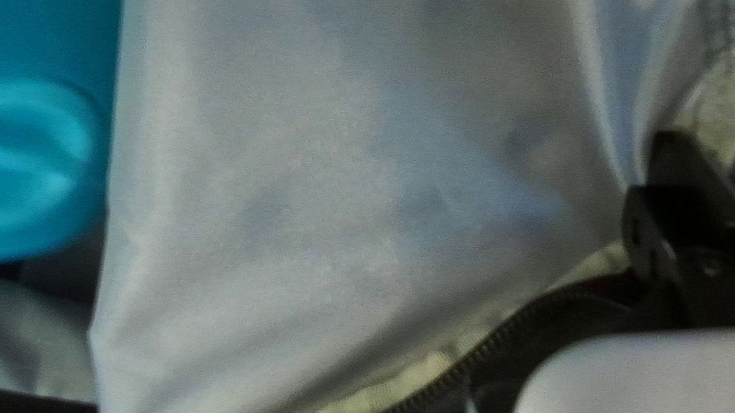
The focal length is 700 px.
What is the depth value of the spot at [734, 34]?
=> 4.9 in.
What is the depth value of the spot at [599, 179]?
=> That's 5.8 in.
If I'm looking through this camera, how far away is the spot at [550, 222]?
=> 5.8 in.
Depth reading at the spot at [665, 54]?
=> Roughly 5.1 in from the viewpoint.
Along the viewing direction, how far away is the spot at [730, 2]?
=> Around 4.9 in.
